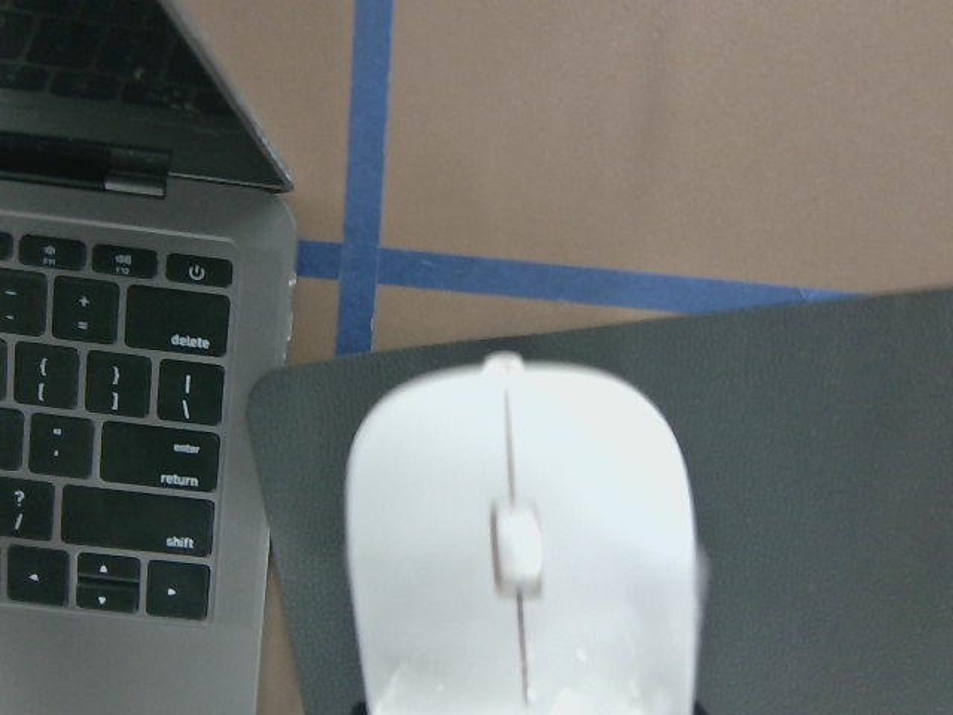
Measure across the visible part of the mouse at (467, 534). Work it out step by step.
True size ≈ 8.6 cm
Endpoints: (346, 534), (694, 534)
Size in the image = 694 - 346 = 348 px
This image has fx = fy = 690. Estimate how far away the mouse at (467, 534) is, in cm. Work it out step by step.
Depth = focal length * true size / size in the image = 690 * 8.6 / 348 = 17.1 cm
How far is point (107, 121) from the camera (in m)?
0.139
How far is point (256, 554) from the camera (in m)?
0.191
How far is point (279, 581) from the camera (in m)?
0.195
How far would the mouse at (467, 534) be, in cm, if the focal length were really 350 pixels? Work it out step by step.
Depth = focal length * true size / size in the image = 350 * 8.6 / 348 = 8.6 cm
